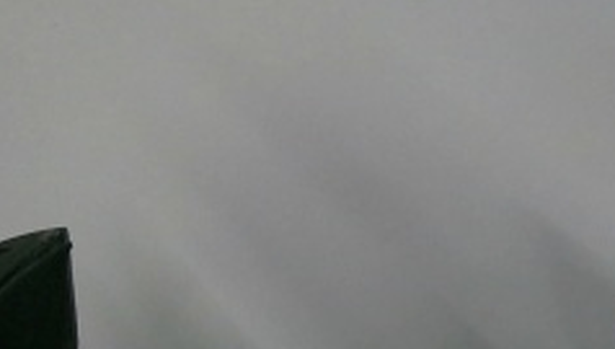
How far back from the lens is the point at (x=425, y=24)? 0.175m.
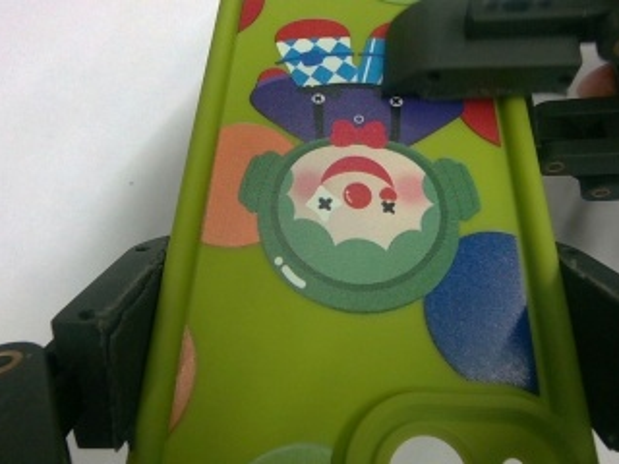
How far back from the lens is the point at (x=107, y=250)? 0.161m.
